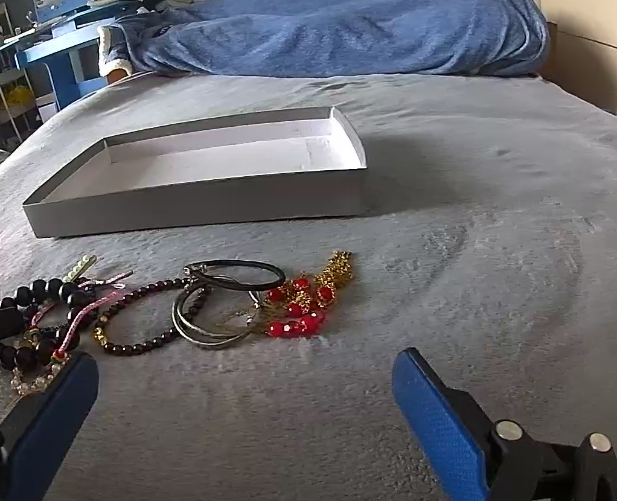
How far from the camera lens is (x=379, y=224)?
0.878 feet

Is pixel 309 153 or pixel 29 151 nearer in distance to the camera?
pixel 309 153

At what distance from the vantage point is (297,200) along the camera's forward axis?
0.874ft

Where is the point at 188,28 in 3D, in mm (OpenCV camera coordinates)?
(-352, -713, 984)

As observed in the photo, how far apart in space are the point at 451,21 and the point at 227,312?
1017mm

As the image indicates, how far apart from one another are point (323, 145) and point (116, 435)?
345 millimetres

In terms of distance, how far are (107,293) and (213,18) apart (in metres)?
1.287

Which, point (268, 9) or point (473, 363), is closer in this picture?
point (473, 363)

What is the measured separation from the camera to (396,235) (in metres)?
0.255

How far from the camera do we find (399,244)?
24.6 centimetres

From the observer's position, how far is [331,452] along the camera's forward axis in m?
0.129

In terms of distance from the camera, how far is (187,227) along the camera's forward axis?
27.5 centimetres

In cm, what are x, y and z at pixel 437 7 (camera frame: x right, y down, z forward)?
(40.3, -68.2, 85.4)

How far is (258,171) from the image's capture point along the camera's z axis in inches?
14.02

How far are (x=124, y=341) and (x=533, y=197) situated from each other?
34.4cm

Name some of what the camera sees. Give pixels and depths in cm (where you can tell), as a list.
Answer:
- grey bed cover (457,280): 21.3 cm
- black ring (239,271)
- blue blanket (337,26): 91.9 cm

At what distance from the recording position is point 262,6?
3.535 ft

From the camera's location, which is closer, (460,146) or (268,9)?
(460,146)
